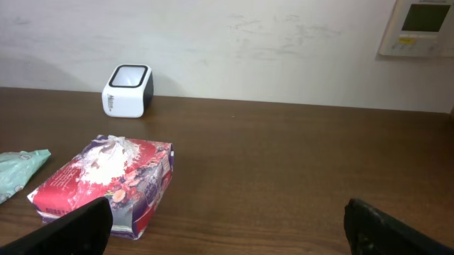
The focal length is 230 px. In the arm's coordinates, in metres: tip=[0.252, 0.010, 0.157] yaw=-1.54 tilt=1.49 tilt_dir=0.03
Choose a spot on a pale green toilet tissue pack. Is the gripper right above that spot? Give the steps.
Pale green toilet tissue pack: at (21, 163)
Going straight down, the gripper lands: below the picture
Gap right in the picture ≈ -0.289 m
Gap up in the picture ≈ 0.191 m
Picture right, in the arm's axes = (cos(yaw), sin(yaw)) = (cos(-1.54), sin(-1.54)) = (0.031, -1.000)
Picture up, in the arm's axes = (-sin(yaw), cos(yaw)) = (1.000, 0.031)
Move = gap right · picture right + gap up · picture up = -0.289 · (0.031, -1.000) + 0.191 · (1.000, 0.031) = (0.182, 0.295) m
New position = tip + move = (0.252, 0.010) + (0.182, 0.295) = (0.434, 0.305) m
Distance to move = √(0.182² + 0.295²) = 0.347 m
Lined up (within 0.02 m)? 0.347 ≥ 0.02, so no
